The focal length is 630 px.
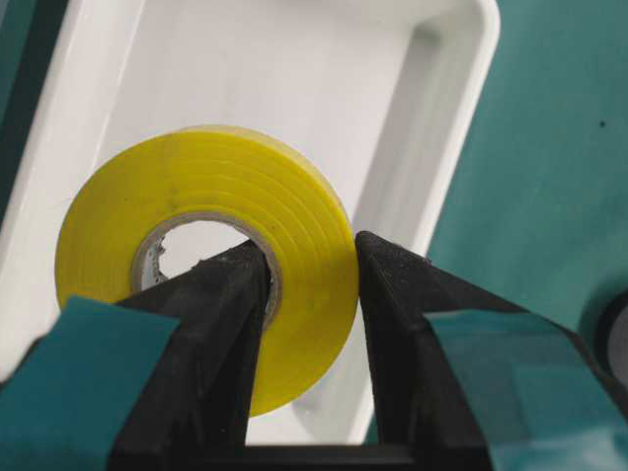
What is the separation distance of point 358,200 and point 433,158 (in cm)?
5.5

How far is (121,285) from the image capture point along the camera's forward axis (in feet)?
0.401

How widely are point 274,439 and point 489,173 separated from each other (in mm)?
203

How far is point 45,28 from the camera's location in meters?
0.369

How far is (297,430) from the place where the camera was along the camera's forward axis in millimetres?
374

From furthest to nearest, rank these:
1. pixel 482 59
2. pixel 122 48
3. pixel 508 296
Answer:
pixel 122 48 → pixel 482 59 → pixel 508 296

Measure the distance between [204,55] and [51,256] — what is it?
0.149 meters

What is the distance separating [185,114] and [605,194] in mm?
259

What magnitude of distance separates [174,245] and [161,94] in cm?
9.1

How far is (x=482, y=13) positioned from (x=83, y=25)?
0.212 metres

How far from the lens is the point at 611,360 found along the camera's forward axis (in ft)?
0.293

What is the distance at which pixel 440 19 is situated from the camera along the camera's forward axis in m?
0.359

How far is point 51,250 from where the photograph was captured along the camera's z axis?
36.7 centimetres

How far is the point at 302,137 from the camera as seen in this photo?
376mm

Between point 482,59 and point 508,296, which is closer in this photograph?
point 508,296

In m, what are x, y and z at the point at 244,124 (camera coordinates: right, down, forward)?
(-0.042, -0.066, 0.374)

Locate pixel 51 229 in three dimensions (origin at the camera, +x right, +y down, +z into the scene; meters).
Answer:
(-0.152, -0.003, 0.362)

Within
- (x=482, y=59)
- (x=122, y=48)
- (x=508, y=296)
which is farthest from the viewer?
(x=122, y=48)

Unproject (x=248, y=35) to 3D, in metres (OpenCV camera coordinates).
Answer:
(-0.039, -0.119, 0.371)

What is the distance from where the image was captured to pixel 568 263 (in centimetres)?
38.5

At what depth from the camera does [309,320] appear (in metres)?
0.136

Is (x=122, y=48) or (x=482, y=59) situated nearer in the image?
(x=482, y=59)

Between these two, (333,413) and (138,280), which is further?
(333,413)
